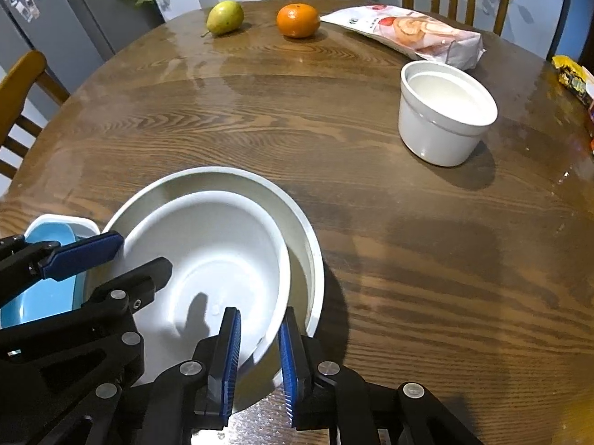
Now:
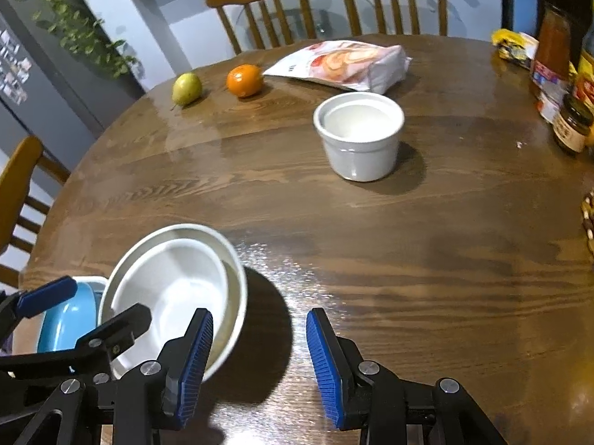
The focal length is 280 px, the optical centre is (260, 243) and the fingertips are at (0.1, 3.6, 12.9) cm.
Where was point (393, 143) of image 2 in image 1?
[481, 133]
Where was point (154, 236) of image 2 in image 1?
[177, 178]
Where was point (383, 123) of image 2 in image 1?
[468, 106]
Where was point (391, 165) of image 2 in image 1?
[467, 154]
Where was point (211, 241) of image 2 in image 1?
[261, 194]
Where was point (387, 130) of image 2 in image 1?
[474, 116]
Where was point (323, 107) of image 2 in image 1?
[408, 68]
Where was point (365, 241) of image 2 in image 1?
[431, 234]
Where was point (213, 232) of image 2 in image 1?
[265, 182]
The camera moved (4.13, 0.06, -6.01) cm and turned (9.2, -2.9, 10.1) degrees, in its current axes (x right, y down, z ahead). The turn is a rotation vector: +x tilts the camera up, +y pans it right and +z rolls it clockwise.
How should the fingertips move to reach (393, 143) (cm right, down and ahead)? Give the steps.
In image 1: (481, 133)
Lens distortion: too large to triangulate
Estimated depth ≈ 21.4 cm
Right of the camera ≈ 11.6 cm
Down from the camera ≈ -8.7 cm
Offset = (right, down, depth) - fingertips = (11.6, -8.7, 21.4) - (0.1, 3.6, 12.9) = (11.5, -12.3, 8.5) cm
If I closed now, would that point be between the fingertips? no
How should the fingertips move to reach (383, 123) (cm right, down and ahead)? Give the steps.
In image 1: (468, 106)
Lens distortion: too large to triangulate
Estimated depth ≈ 23.7 cm
Right of the camera ≈ 12.0 cm
Down from the camera ≈ -11.7 cm
Offset = (right, down, depth) - fingertips = (12.0, -11.7, 23.7) - (0.1, 3.6, 12.9) = (11.9, -15.3, 10.8) cm
If I closed now, would that point be between the fingertips? no
